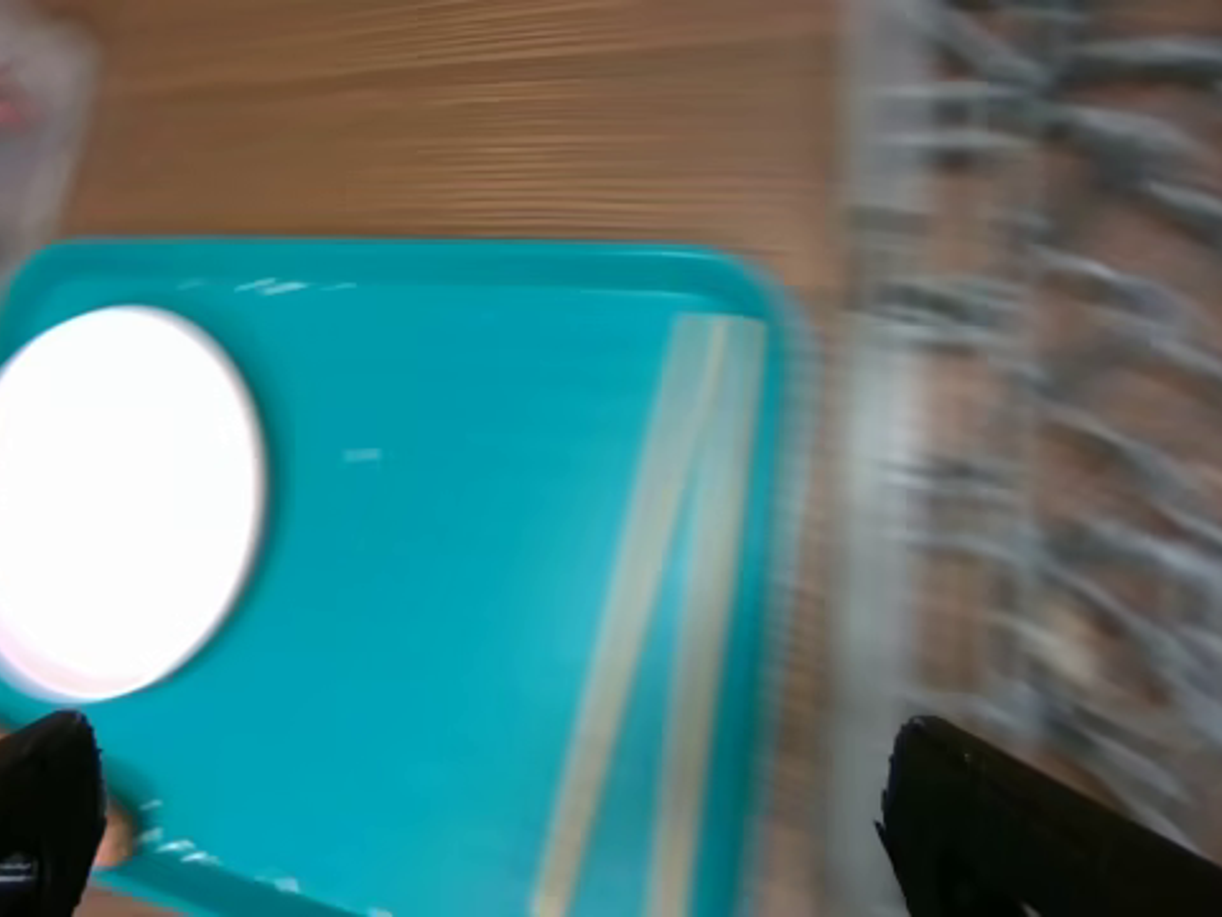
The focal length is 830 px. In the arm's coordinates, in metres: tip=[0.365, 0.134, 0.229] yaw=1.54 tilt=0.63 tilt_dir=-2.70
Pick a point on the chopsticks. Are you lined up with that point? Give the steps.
Chopsticks: at (650, 599)
Spot straight below the gripper: (686, 619)
Error right in the picture ≈ -0.013 m
Error up in the picture ≈ 0.007 m
Picture right, in the arm's axes = (cos(yaw), sin(yaw)) = (cos(1.54), sin(1.54)) = (0.031, 1.000)
Picture up, in the arm's axes = (-sin(yaw), cos(yaw)) = (-1.000, 0.031)
Move = error right * picture right + error up * picture up = -0.013 * (0.031, 1.000) + 0.007 * (-1.000, 0.031) = (-0.007, -0.013) m
New position = tip + move = (0.365, 0.134) + (-0.007, -0.013) = (0.358, 0.121) m
Distance to move = sqrt((-0.007)^2 + (-0.013)^2) = 0.015 m
Lined up (within 0.02 m)? 0.015 < 0.02, so yes
